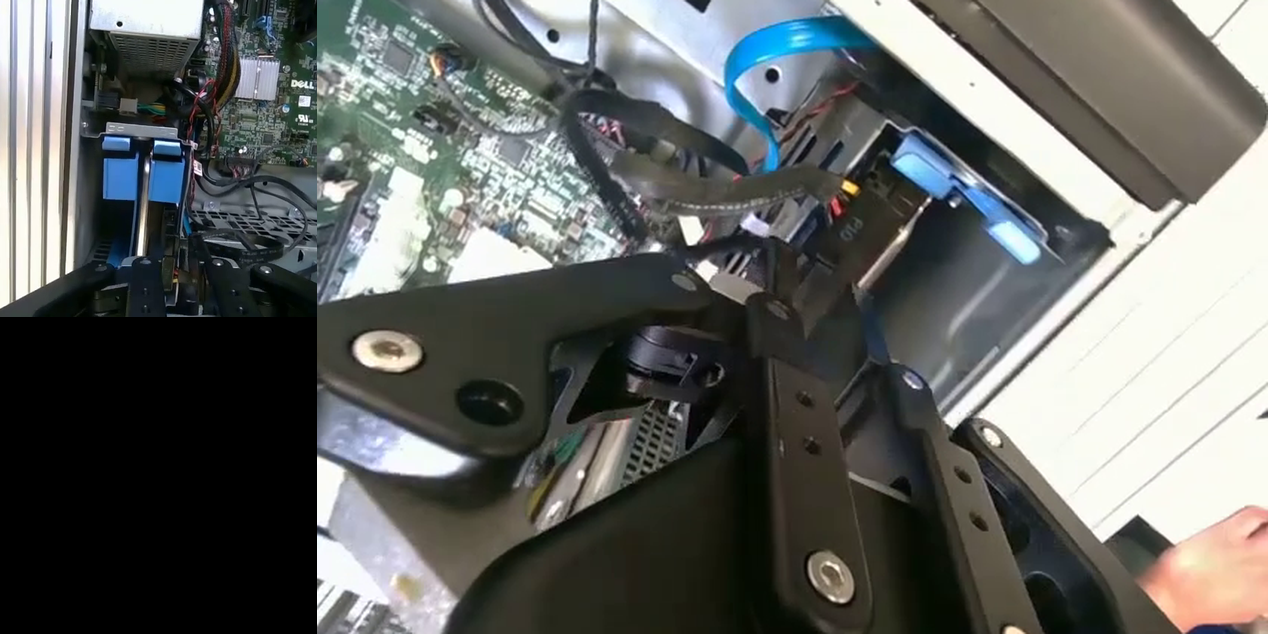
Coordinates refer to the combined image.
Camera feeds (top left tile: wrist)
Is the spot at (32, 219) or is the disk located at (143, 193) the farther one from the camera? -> The spot at (32, 219) is more distant.
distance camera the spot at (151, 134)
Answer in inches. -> 6.6 in, roughly.
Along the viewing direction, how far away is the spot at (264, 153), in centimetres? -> 31.4 cm from the camera.
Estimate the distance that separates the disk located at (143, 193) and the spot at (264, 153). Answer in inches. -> I get 7.5 in.
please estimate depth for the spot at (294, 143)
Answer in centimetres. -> Its depth is about 31.6 cm.
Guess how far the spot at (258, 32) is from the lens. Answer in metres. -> It's about 0.295 m away.
